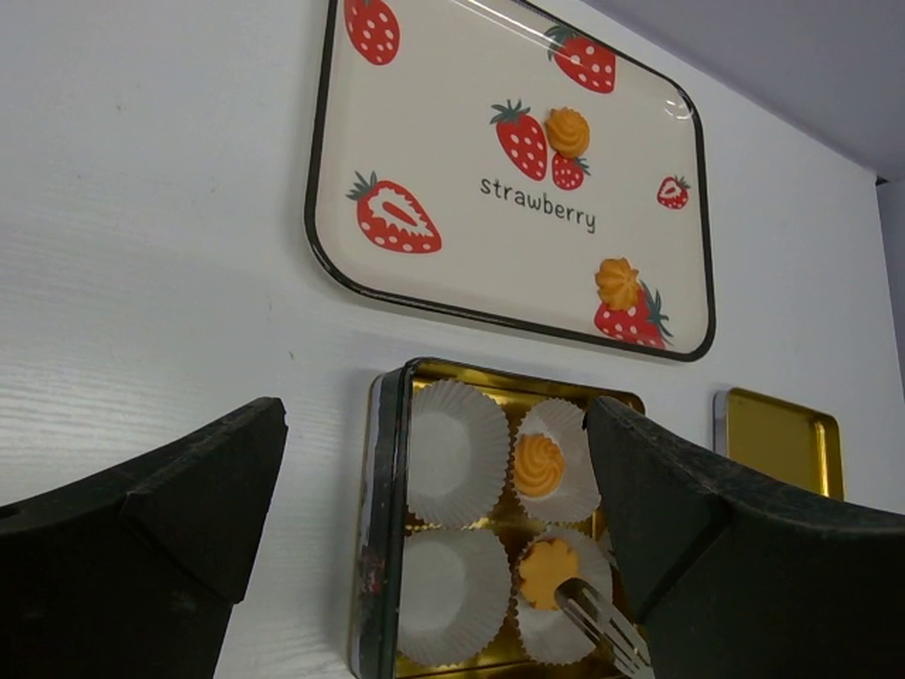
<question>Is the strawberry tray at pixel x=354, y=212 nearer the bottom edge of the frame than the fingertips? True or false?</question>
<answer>False</answer>
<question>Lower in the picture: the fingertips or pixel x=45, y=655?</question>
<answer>Pixel x=45, y=655</answer>
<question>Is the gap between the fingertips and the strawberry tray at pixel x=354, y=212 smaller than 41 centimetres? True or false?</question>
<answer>True</answer>
